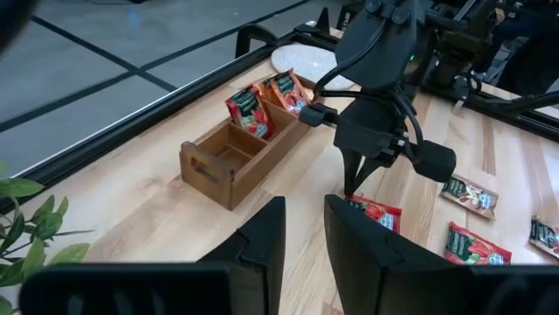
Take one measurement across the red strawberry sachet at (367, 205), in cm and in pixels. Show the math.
Real size ≈ 7.0 cm
Edge pixels: (348, 196), (399, 221)
Size in the image = sqrt((399 - 348)^2 + (221 - 196)^2) = 57 px
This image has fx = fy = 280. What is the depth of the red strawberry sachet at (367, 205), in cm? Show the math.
Distance = focal length * real size / size in the image = 280 * 7.0 / 57 = 34.4 cm
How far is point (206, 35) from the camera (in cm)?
272.8
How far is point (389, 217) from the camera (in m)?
0.359
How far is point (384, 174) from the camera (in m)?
0.424
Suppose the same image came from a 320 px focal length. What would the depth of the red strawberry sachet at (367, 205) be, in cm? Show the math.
Distance = focal length * real size / size in the image = 320 * 7.0 / 57 = 39.3 cm
